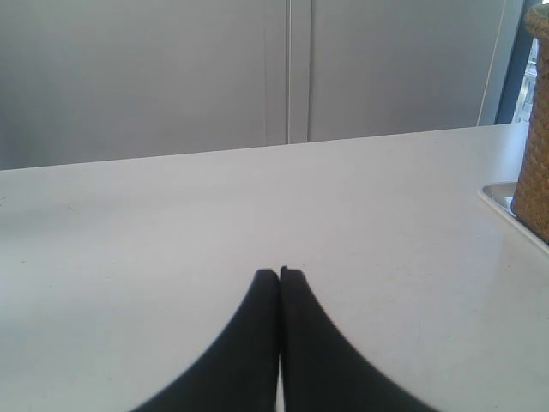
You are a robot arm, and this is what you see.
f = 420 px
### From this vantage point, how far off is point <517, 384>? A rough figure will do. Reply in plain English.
That's 310 mm.

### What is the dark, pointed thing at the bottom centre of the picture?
The gripper's fingers

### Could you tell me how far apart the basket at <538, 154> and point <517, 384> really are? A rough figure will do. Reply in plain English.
Somewhere around 239 mm.

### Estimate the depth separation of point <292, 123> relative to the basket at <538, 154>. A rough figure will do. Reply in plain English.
About 613 mm.

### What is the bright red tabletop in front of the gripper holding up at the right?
The tabletop is white, not red; a brown textured object on a tray.

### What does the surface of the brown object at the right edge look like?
It has a rough, bumpy texture that looks woven or speckled.

